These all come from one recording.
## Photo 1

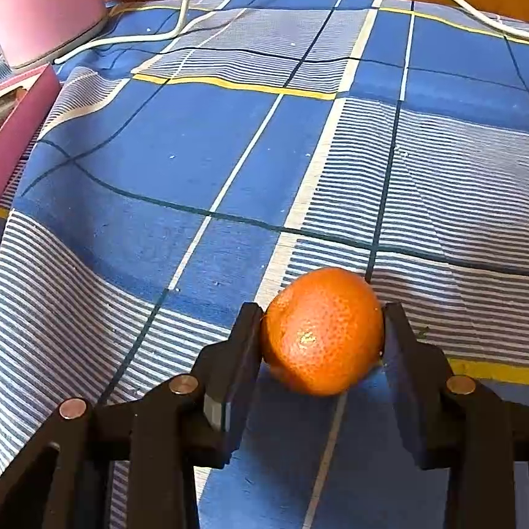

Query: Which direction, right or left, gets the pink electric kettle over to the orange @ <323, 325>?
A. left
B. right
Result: B
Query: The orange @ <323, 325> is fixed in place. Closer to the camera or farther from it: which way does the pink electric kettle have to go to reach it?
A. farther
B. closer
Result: B
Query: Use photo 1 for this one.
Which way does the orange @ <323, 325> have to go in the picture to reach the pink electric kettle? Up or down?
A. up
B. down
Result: A
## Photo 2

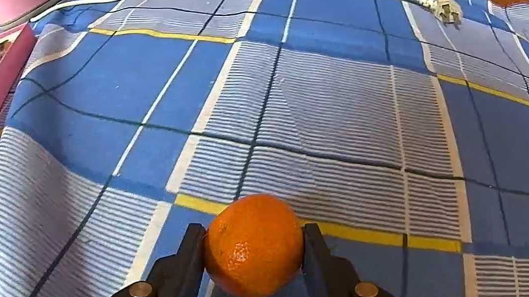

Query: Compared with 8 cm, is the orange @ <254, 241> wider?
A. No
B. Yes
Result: A
